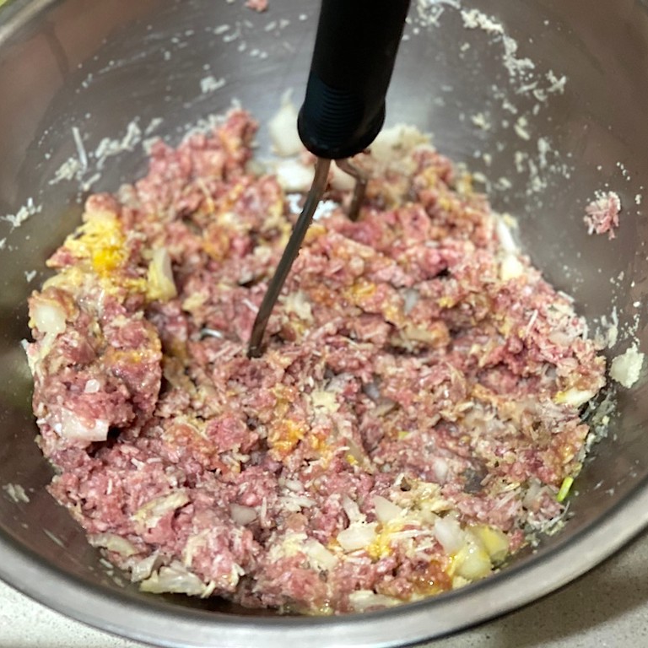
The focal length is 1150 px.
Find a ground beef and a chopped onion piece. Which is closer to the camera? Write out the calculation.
Ground beef: pixel (333, 395), depth: about 44.4 cm
Chopped onion piece: pixel (174, 581), depth: about 38.6 cm
Depths: 38.6 < 44.4
Closer to the camera: chopped onion piece
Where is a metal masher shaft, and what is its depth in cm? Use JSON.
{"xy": [288, 257], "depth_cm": 42.4}
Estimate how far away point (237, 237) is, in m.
0.493
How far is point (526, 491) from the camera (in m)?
0.410
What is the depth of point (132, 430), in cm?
42.9
